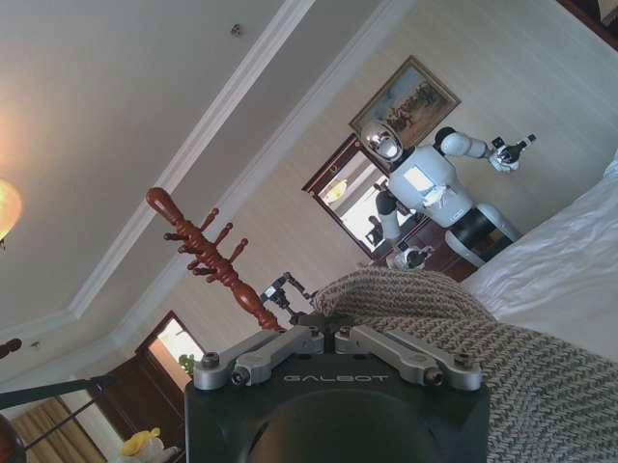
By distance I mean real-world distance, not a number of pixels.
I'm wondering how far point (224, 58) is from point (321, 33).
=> Straight line: 0.86 m.
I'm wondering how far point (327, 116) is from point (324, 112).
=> Straight line: 0.05 m.
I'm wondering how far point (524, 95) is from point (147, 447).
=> Straight line: 4.30 m.
